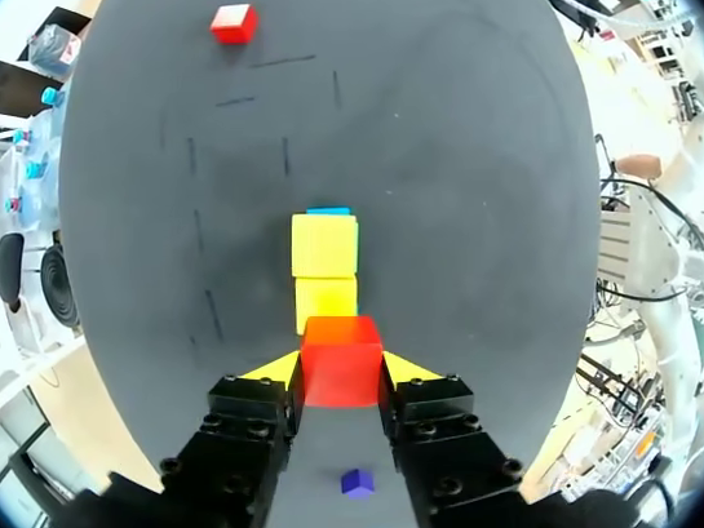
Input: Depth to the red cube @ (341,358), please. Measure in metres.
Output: Maybe 0.098 metres.
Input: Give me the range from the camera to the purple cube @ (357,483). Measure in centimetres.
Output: The depth is 25.8 centimetres.
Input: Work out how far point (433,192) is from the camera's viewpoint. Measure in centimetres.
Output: 21.8 centimetres or so.
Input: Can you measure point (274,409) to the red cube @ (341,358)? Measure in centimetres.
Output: I get 3.8 centimetres.
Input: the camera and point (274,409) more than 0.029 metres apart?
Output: yes
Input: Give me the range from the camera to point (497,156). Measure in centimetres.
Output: It's roughly 21.6 centimetres from the lens.
